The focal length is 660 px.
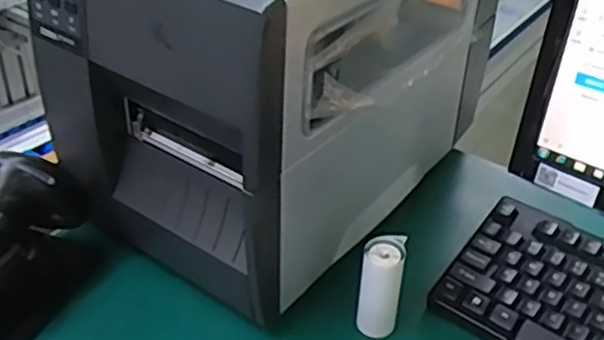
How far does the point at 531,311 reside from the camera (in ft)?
1.76

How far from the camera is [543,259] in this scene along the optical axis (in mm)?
571

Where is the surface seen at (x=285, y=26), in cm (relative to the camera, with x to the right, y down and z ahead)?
(-1.0, -8.5, 38.4)

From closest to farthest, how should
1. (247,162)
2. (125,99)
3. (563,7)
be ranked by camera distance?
(247,162), (563,7), (125,99)

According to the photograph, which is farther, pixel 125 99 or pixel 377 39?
pixel 377 39

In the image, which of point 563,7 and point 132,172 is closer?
point 563,7

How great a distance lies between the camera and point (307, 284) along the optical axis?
23.05 inches

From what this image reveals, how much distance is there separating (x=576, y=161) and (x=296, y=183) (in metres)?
0.25

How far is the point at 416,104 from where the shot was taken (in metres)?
0.62

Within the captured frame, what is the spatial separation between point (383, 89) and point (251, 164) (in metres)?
0.17

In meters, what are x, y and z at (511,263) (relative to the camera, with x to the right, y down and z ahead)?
(0.183, 0.081, 0.572)

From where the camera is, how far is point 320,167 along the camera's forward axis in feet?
1.69

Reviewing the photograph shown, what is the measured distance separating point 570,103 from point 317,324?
290 mm

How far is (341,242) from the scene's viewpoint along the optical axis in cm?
60.9

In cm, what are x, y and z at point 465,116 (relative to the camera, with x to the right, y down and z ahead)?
(19.9, -6.5, 78.9)

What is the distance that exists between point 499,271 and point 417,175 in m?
0.17

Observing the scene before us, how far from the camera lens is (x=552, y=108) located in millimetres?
552

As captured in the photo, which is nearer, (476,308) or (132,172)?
(476,308)

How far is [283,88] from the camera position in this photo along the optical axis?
16.43 inches

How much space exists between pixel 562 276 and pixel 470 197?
198 mm

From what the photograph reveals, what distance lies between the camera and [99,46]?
0.50 m

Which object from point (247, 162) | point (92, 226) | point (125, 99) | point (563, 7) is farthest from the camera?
point (92, 226)

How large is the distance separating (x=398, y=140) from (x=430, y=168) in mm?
136
